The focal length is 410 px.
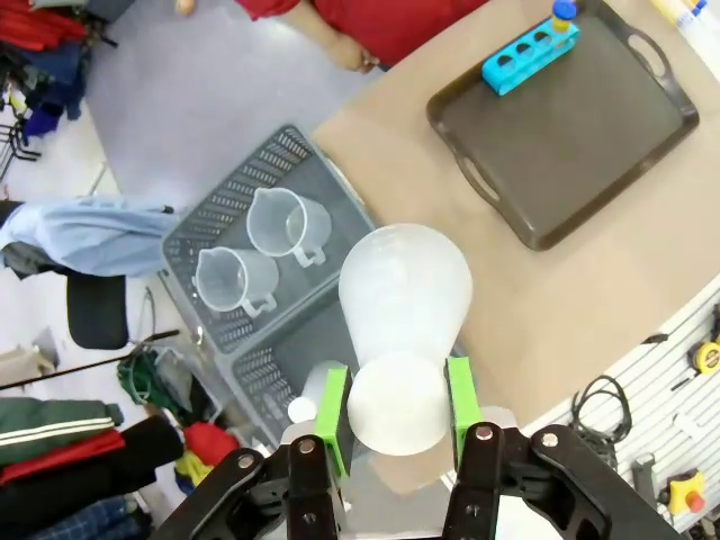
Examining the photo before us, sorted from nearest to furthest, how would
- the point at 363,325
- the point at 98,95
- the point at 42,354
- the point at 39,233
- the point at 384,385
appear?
the point at 384,385 → the point at 363,325 → the point at 39,233 → the point at 98,95 → the point at 42,354

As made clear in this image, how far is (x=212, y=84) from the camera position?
5.749 feet

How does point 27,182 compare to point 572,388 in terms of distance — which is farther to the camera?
point 27,182

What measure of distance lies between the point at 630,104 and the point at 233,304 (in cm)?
70.8

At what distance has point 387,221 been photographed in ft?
2.09

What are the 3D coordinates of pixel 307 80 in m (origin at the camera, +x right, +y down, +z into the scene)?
(-0.244, -0.848, 1.616)

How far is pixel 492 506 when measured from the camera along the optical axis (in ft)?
0.25

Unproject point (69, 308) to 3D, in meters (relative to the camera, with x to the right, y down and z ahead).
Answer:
(-1.336, 0.144, 1.511)

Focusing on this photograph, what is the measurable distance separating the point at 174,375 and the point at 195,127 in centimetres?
117.1

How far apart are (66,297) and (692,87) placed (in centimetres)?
221.5

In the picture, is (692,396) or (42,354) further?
(42,354)

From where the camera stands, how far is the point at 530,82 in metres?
0.56

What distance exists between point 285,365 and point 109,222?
3.538 ft

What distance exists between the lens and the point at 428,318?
0.17 m

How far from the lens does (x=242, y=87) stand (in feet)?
5.60

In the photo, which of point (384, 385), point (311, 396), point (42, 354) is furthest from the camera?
point (42, 354)

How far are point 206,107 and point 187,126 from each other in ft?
0.46

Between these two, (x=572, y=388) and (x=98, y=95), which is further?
(x=98, y=95)

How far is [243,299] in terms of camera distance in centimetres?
58.4

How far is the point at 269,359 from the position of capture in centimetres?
67.5

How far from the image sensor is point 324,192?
0.66 m

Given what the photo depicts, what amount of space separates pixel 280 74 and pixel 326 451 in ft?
6.07

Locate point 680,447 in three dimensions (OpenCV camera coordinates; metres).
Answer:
(0.673, 0.363, 0.628)
